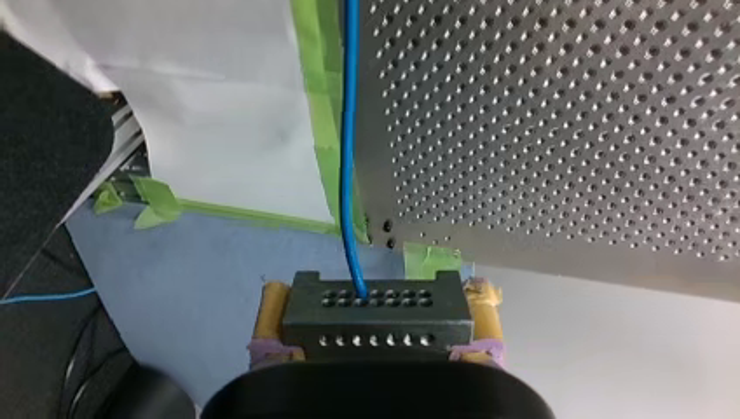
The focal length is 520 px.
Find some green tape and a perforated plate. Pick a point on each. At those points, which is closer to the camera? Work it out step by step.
Green tape: pixel (428, 259), depth ≈ 64.3 cm
Perforated plate: pixel (548, 135), depth ≈ 46.2 cm
Compare the depths: 46.2 < 64.3
Answer: perforated plate
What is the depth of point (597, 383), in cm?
76.8
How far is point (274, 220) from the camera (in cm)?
68.9
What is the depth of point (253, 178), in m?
0.635
